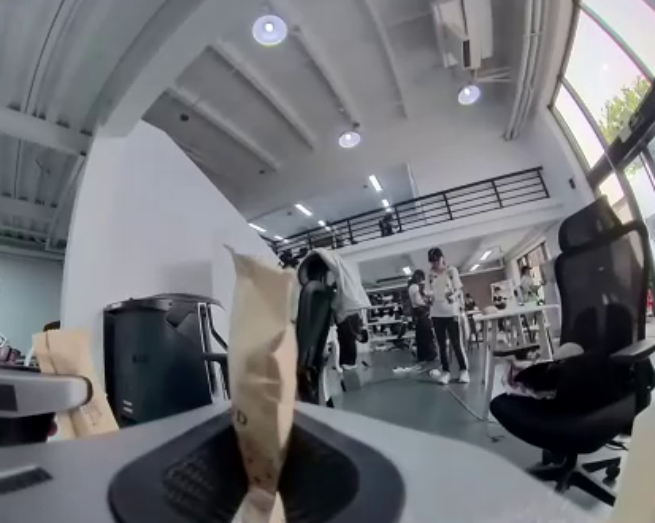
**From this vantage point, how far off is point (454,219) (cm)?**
Approx. 532.4 centimeters

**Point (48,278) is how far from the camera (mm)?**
Approx. 2273 millimeters

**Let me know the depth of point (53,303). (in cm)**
Approx. 225.9 centimeters

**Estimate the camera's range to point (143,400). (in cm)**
Approx. 84.0 centimeters

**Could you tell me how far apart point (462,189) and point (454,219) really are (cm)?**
Approx. 85.8 centimeters

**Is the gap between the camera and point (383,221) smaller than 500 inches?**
Yes

